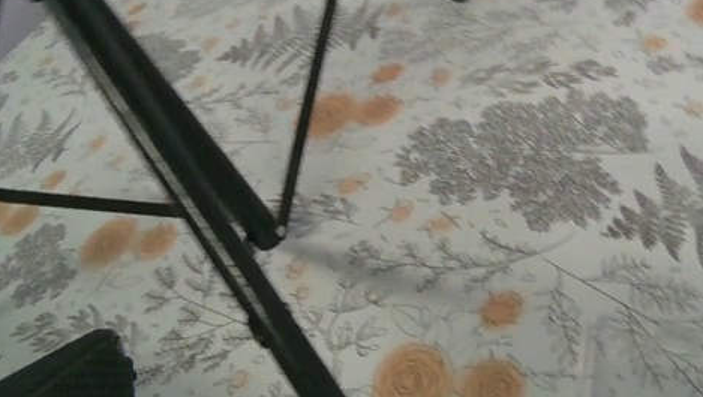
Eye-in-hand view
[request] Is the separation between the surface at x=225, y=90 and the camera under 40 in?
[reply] Yes
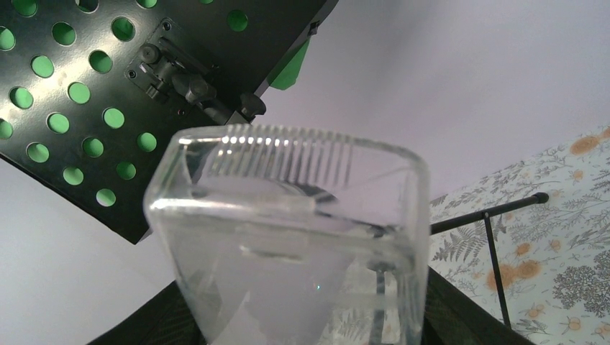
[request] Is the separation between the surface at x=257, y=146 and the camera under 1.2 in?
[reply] No
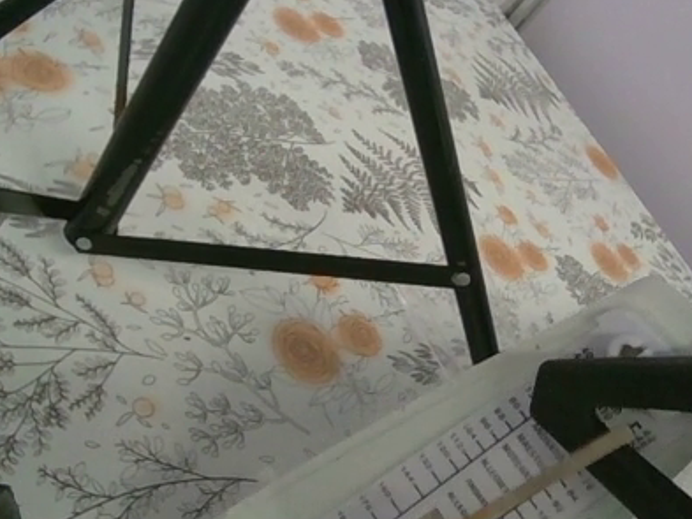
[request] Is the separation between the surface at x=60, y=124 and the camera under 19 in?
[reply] Yes
